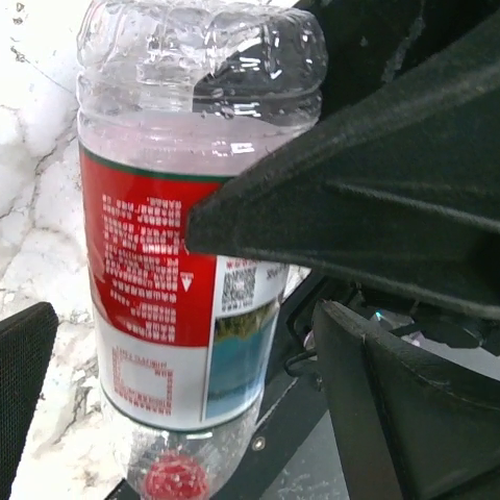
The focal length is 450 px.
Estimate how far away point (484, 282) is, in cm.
10.9
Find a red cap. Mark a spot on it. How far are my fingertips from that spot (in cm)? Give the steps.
Where the fingertips would meet: at (183, 312), depth ≈ 14.9 cm
Red cap: at (177, 476), depth ≈ 17.1 cm
Ahead = object depth - fingertip depth = 17.1 - 14.9 = 2.2 cm
Right of the fingertips ≈ -0.3 cm
Down from the fingertips ≈ 6.6 cm
Distance = √(ahead² + right² + down²) = √(2.2² + (-0.3)² + 6.6²) = 7.0 cm
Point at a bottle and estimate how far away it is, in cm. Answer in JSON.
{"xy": [202, 72], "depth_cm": 9.9}
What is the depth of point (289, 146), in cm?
9.8
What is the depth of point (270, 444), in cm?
38.3
